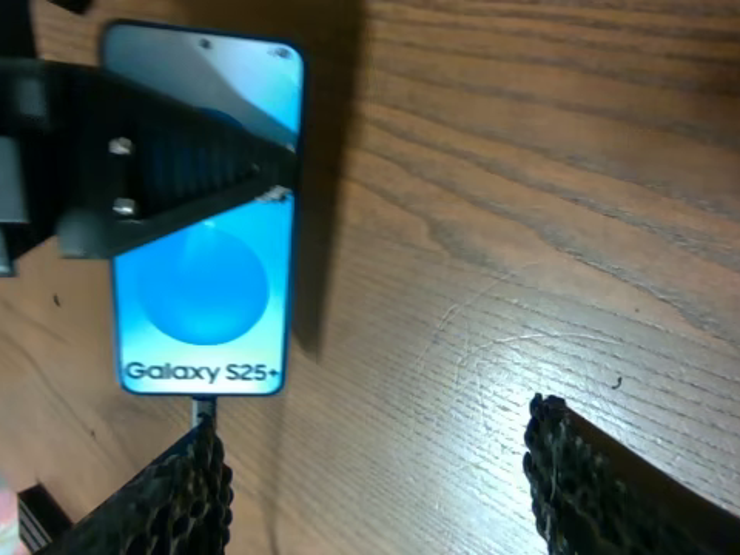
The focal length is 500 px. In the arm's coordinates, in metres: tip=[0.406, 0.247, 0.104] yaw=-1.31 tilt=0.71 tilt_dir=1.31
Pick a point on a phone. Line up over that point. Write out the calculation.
Phone: pixel (202, 287)
Spot straight below the gripper: (542, 346)
Offset right in the picture: about -0.120 m
Offset up in the picture: about 0.017 m
Picture right, in the arm's axes = (cos(yaw), sin(yaw)) = (cos(-1.31), sin(-1.31)) = (0.258, -0.966)
Picture up, in the arm's axes = (-sin(yaw), cos(yaw)) = (0.966, 0.258)
Move = offset right * picture right + offset up * picture up = -0.120 * (0.258, -0.966) + 0.017 * (0.966, 0.258) = (-0.015, 0.120) m
New position = tip + move = (0.406, 0.247) + (-0.015, 0.120) = (0.391, 0.367) m
Distance to move = sqrt((-0.015)^2 + 0.120^2) = 0.121 m
Lined up to begin with (within 0.02 m)? 0.121 >= 0.02, so no
